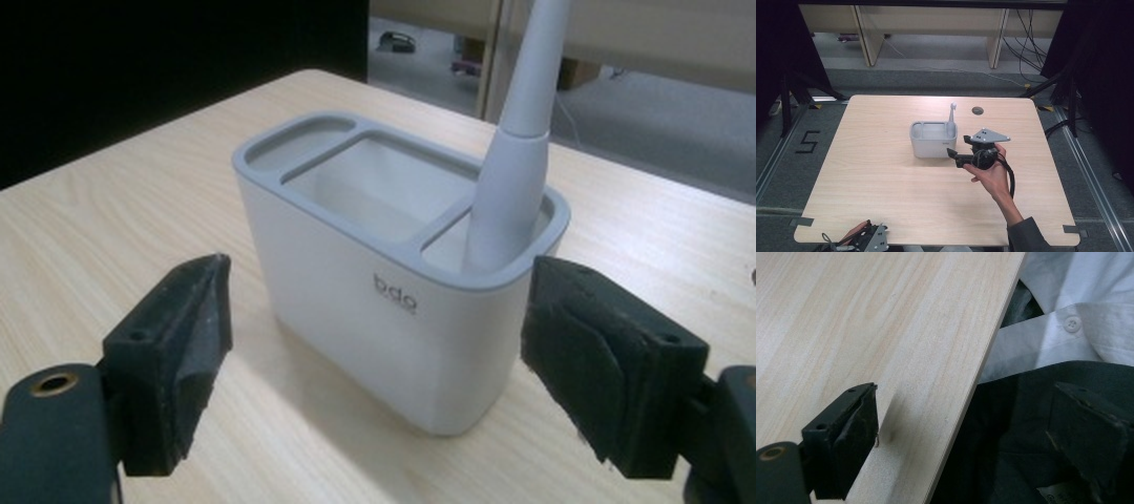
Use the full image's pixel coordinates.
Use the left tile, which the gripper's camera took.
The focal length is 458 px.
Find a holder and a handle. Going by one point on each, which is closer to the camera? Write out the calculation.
Holder: pixel (385, 276), depth: about 17.3 cm
Handle: pixel (515, 137), depth: about 15.0 cm
Comparison: 15.0 < 17.3
Closer to the camera: handle
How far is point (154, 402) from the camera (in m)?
0.067
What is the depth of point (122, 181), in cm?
43.2
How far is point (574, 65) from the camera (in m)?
1.873
